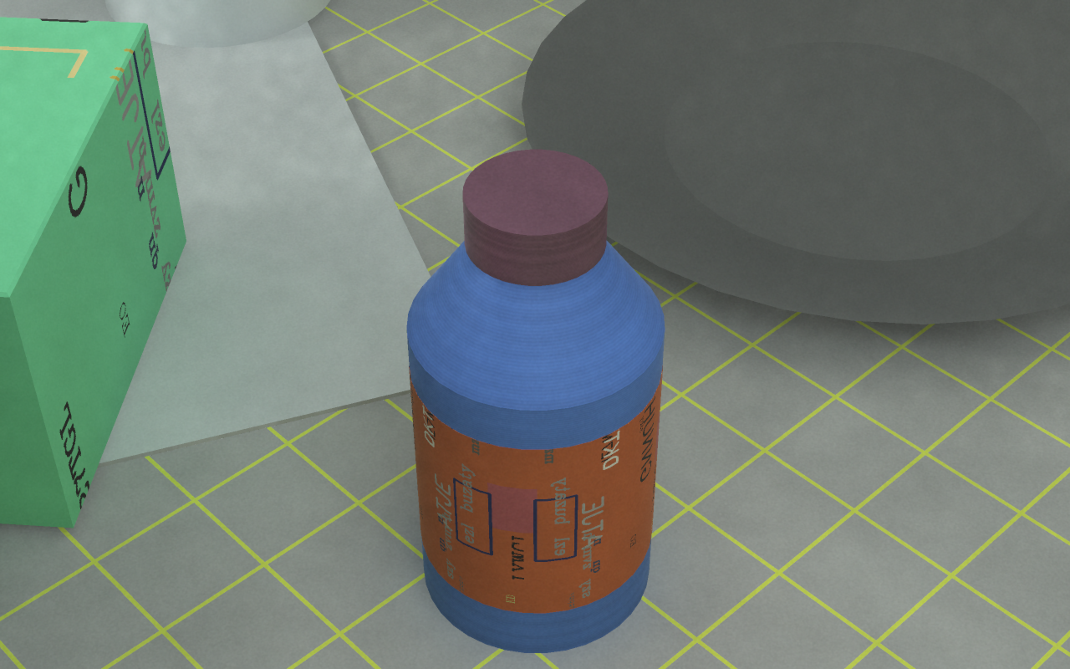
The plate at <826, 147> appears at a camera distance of 54.5 centimetres.
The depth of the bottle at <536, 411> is 34.1 centimetres.
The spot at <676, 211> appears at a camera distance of 51.0 centimetres.
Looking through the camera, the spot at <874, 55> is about 58.9 centimetres away.
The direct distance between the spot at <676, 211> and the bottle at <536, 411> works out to 18.3 centimetres.
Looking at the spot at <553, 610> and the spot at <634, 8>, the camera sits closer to the spot at <553, 610>.
